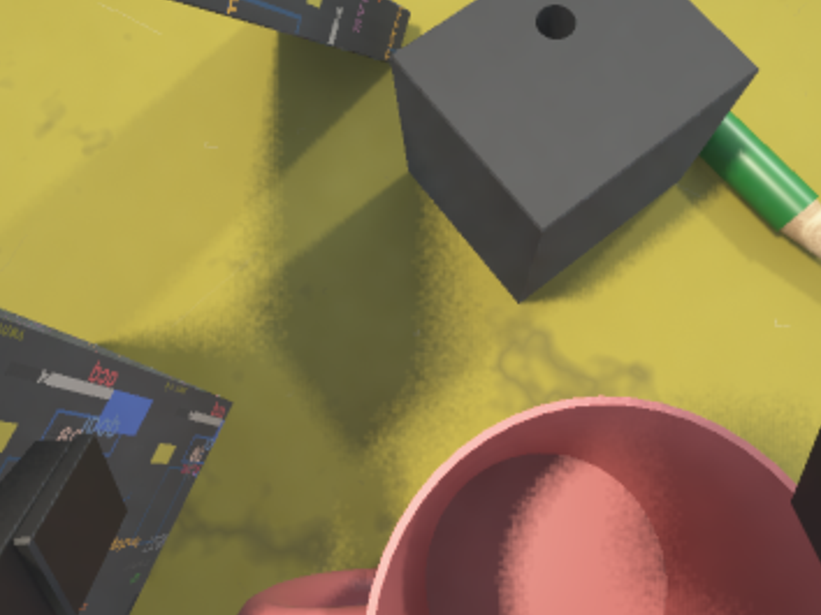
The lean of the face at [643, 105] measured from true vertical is 90°.
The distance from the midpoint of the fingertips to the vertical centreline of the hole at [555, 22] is 10.3 centimetres.
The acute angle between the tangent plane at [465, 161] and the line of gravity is 1°.
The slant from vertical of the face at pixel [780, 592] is 2°.
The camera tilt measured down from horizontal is 75°.
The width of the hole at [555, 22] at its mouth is 0.9 centimetres.
